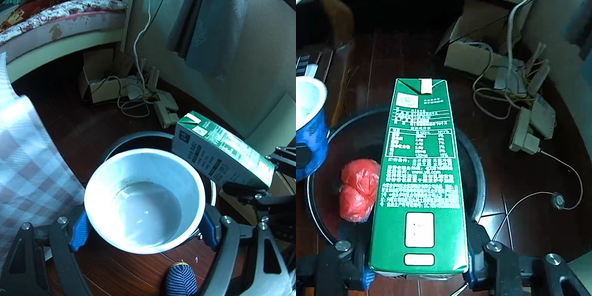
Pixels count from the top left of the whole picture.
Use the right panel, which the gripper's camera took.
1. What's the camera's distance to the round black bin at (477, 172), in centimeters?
26.5 cm
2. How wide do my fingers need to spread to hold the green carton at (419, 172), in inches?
1.4 in
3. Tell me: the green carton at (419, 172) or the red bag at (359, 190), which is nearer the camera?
the green carton
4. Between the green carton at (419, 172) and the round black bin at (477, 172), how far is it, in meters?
0.191 m
